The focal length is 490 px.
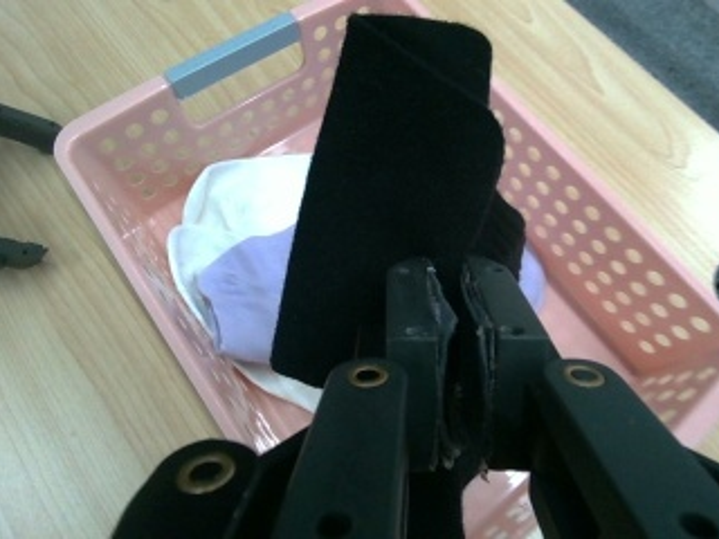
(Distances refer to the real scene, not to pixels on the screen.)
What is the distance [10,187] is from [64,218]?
4.5cm

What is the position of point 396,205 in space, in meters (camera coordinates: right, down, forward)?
(0.009, -0.015, 0.112)

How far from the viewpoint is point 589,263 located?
10.61 inches

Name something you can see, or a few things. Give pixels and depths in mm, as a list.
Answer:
- grey handle (232, 55): 272 mm

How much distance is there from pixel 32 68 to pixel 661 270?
0.435 meters

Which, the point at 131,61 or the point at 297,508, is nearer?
the point at 297,508

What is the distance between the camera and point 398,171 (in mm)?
108

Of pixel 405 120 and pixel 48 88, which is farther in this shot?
pixel 48 88

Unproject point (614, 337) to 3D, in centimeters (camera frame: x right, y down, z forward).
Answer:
(15.5, 4.2, 28.4)

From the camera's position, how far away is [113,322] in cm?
30.5

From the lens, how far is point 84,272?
0.316m

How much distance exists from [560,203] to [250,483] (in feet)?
0.817

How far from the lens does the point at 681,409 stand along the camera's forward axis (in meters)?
0.205

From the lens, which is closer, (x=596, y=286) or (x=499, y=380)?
(x=499, y=380)

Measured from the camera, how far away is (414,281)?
0.098 meters

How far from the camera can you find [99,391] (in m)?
0.291

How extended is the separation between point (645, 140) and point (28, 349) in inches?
16.91

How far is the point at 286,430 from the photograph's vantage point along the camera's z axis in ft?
0.910
